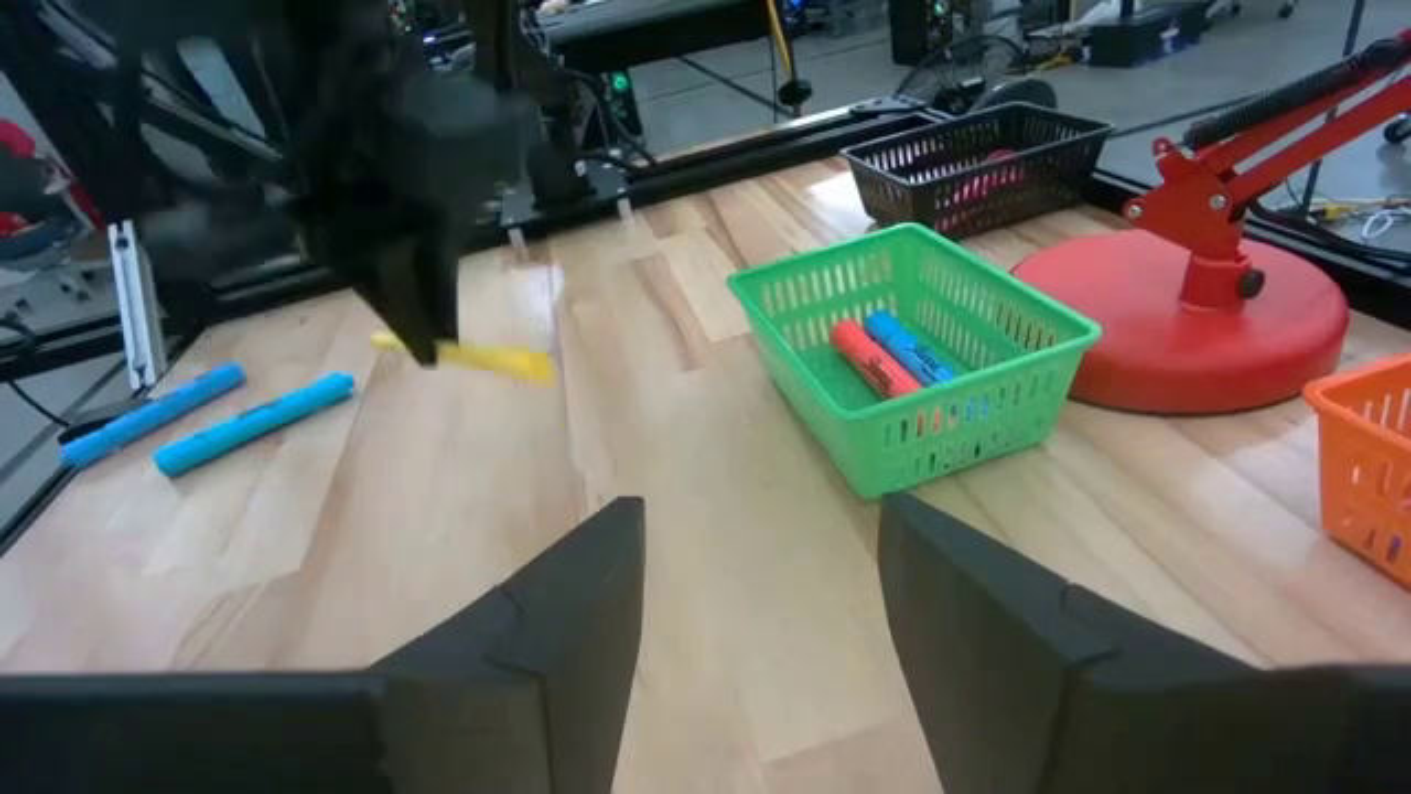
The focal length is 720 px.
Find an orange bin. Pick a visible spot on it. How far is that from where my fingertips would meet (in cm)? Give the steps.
Where the fingertips would meet: at (768, 524), depth ≈ 10.9 cm
Orange bin: at (1359, 398), depth ≈ 22.9 cm
Forward = object depth − fingertip depth = 22.9 − 10.9 = 12.0 cm
Right of the fingertips ≈ 20.4 cm
Down from the fingertips ≈ -2.0 cm
Straight-line distance = √(forward² + right² + down²) = √(12.0² + 20.4² + (-2.0)²) = 23.8 cm
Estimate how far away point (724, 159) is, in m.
0.74
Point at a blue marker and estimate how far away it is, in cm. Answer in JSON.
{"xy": [261, 420], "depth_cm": 46.5}
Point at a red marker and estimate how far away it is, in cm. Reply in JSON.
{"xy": [889, 378], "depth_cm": 34.3}
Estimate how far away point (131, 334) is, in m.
0.60
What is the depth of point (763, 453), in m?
0.35
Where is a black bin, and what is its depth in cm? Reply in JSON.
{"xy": [986, 168], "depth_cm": 47.7}
